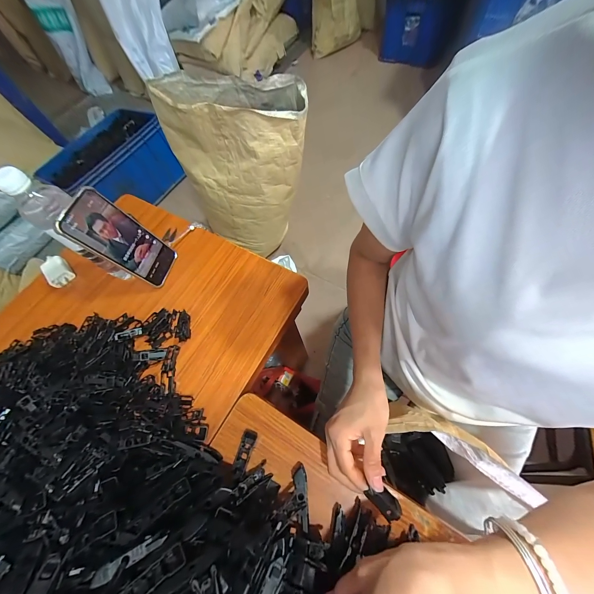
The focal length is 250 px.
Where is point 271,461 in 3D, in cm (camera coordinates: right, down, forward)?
(-3.4, 21.7, 32.8)

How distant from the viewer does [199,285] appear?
18.15 inches

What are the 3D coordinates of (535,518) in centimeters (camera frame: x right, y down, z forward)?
(22.0, 20.4, 23.1)

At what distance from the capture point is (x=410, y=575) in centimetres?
19.9

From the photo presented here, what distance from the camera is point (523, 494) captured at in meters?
0.298

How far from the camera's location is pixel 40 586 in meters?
0.219

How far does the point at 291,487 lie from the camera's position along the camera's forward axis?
314 mm

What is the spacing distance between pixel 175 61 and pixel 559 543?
2669mm

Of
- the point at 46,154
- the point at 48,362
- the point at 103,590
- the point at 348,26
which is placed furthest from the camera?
the point at 348,26

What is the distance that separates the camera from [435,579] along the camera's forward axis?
19.7cm

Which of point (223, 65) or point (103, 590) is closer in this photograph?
point (103, 590)

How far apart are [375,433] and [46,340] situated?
541 millimetres

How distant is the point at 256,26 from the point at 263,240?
5.768 feet

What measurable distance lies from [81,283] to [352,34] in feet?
7.677

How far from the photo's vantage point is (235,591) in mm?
236

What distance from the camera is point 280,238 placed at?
1.055 meters

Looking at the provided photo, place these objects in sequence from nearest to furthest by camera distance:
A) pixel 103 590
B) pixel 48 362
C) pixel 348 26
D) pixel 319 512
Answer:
pixel 103 590 → pixel 319 512 → pixel 48 362 → pixel 348 26

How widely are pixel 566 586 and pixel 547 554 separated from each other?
0.019m

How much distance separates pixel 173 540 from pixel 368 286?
14.39 inches

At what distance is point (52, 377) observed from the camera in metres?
0.367

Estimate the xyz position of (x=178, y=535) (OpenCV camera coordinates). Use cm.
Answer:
(-12.2, 24.6, 25.8)

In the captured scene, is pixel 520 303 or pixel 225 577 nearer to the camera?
pixel 520 303

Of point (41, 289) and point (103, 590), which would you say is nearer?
point (103, 590)
